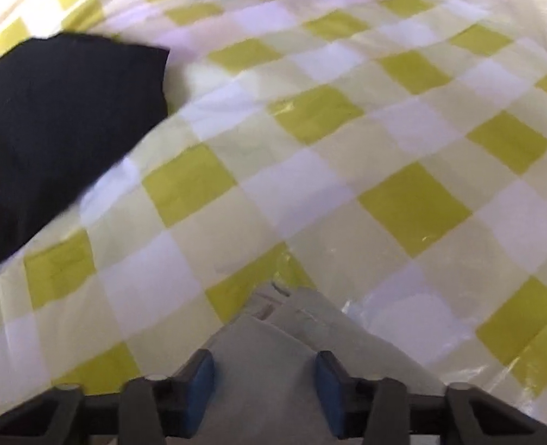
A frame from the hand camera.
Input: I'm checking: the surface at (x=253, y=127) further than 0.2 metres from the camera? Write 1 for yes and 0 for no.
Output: 1
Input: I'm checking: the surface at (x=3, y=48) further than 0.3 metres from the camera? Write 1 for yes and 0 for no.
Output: 1
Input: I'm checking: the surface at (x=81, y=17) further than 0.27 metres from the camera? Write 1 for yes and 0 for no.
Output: 1
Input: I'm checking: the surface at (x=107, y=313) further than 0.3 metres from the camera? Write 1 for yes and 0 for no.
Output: 0
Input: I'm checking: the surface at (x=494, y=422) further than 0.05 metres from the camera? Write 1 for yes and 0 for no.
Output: 1
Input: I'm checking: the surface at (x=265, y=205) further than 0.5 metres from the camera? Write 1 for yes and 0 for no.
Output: 0
